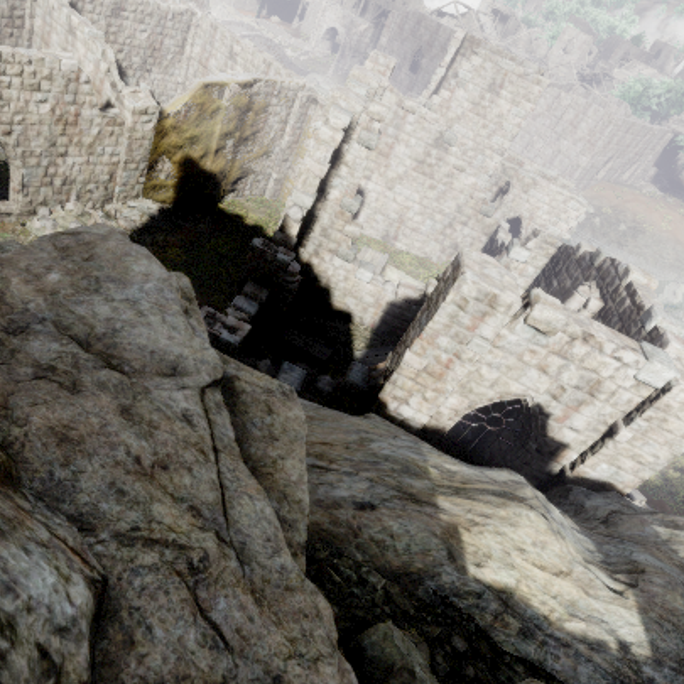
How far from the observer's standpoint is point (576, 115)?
183 ft

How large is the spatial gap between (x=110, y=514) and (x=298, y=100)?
28206 millimetres

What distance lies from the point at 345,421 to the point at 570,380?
5794 mm

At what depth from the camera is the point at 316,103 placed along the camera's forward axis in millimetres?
28340

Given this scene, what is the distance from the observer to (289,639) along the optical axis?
2929 millimetres

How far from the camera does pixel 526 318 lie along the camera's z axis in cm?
1138

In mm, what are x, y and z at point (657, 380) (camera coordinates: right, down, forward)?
(6180, 792, 11635)

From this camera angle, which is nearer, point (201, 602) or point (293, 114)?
point (201, 602)

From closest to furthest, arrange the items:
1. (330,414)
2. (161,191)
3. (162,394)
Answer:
1. (162,394)
2. (330,414)
3. (161,191)

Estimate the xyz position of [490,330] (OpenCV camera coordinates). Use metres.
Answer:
(2.89, -0.22, 11.30)

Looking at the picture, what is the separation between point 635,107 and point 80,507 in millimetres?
91077

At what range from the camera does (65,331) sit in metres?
4.08

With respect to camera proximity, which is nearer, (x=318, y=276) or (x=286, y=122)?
(x=318, y=276)

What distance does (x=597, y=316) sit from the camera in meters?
16.1

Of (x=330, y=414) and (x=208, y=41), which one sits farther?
(x=208, y=41)

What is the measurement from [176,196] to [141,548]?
83.6 feet

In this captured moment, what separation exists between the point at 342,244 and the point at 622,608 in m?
17.1

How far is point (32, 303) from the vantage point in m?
4.16

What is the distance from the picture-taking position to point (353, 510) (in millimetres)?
6014

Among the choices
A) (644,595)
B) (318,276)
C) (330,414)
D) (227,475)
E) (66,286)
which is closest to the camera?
(227,475)

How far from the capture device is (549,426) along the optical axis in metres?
12.7

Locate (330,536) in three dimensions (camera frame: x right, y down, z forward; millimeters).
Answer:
(-149, 2009, 5556)

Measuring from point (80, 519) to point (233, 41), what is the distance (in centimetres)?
3282
